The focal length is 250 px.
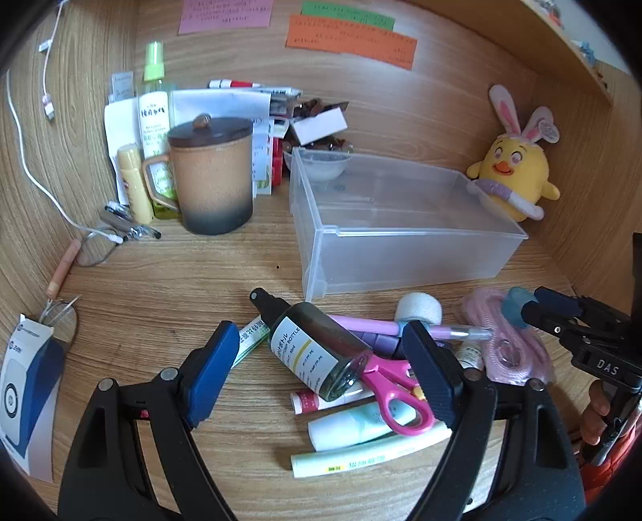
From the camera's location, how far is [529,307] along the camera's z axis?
145 mm

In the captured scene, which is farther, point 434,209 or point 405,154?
point 405,154

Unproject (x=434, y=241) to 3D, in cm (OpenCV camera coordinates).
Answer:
(9.2, -1.5, 18.6)

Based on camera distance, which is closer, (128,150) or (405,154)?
(128,150)

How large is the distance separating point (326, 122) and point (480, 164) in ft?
1.146

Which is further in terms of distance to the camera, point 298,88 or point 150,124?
point 298,88

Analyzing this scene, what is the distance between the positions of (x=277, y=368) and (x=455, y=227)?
0.320m

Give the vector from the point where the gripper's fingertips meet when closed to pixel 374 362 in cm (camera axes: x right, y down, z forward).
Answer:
(3.6, 3.4, 2.1)

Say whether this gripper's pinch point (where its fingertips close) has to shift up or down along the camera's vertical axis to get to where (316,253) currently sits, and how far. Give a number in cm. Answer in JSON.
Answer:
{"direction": "up", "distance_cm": 3.9}

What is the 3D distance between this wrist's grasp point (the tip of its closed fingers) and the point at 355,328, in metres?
0.046

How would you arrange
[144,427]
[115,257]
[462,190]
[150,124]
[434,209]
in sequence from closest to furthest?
[144,427]
[150,124]
[115,257]
[462,190]
[434,209]

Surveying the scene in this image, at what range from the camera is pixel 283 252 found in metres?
0.250

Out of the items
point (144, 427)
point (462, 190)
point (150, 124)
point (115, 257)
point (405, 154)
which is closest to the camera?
point (144, 427)

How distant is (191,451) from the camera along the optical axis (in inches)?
1.52

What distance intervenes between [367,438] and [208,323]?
145 millimetres

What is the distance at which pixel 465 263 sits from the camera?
0.734 ft

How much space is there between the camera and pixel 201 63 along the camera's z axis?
259 mm

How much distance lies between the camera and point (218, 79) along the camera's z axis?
0.939 ft

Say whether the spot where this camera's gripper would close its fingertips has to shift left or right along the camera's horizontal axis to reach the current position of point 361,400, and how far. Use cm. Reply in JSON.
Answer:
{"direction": "right", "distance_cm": 2.8}

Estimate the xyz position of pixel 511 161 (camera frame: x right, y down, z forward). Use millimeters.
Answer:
(342, -177, 320)

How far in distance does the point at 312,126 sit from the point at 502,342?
329mm

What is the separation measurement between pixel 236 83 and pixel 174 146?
0.197 meters

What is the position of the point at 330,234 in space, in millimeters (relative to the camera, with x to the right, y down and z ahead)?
(6, -16, 158)

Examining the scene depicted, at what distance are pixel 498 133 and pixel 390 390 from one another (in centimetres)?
55.2

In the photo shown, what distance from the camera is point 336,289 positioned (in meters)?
0.210

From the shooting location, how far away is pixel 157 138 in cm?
19.2

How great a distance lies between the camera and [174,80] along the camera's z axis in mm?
265
